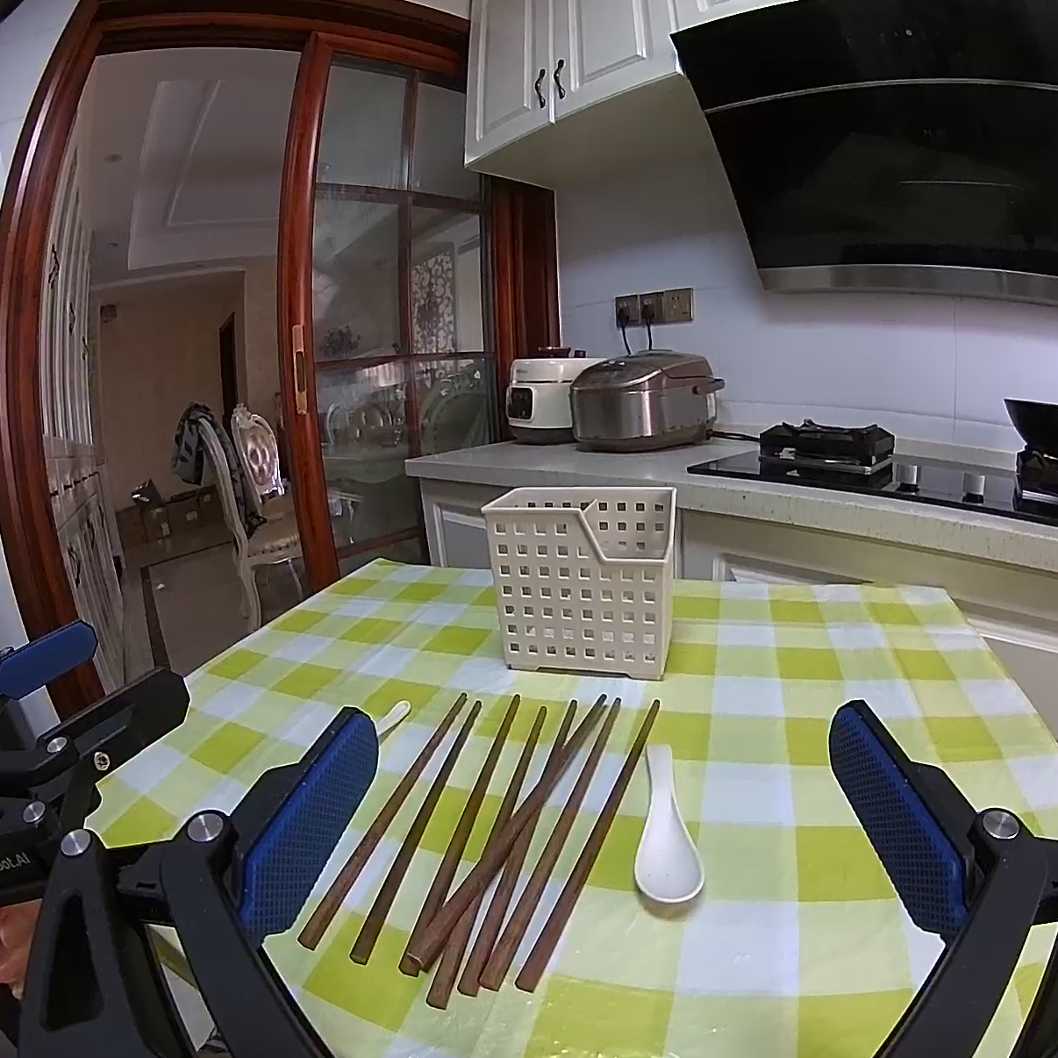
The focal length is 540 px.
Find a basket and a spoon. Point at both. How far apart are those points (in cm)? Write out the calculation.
Basket: pixel (580, 560), depth ≈ 42.0 cm
Spoon: pixel (668, 856), depth ≈ 25.3 cm
Offset across the image ≈ 16.4 cm
Depth offset = 42.0 - 25.3 = 16.7 cm
Straight-line distance = √(offset across the image² + depth offset²) = √(16.4² + 16.7²) = 23.4 cm
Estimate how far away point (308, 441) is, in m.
1.158
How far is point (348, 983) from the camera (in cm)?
17.6
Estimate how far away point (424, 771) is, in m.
0.338
